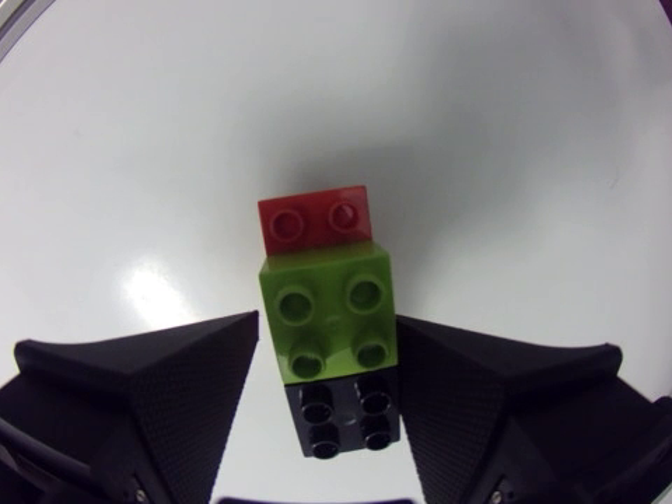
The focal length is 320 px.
<question>What depth does the camera see the spot at [396, 233] at?
A: 15.3 cm
B: 6.6 cm
C: 10.1 cm</question>
<answer>A</answer>
<question>Which has the lower depth value, the green brick at [329, 315] or the spot at [560, 240]?
A: the spot at [560, 240]
B: the green brick at [329, 315]</question>
<answer>B</answer>
<question>does the camera sit more than 20 cm from the black brick at [343, 412]
A: No
B: Yes</question>
<answer>A</answer>
